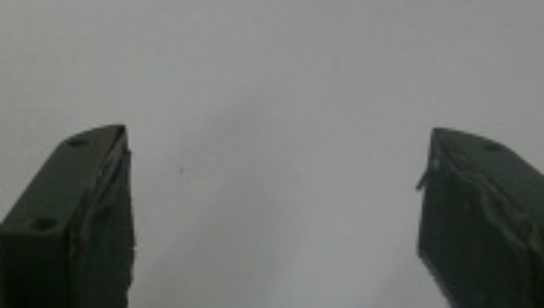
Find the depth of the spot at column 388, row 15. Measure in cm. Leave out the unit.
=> 18.6
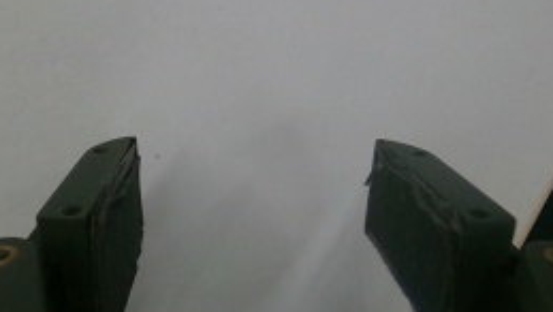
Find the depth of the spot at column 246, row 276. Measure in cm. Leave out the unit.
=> 12.4
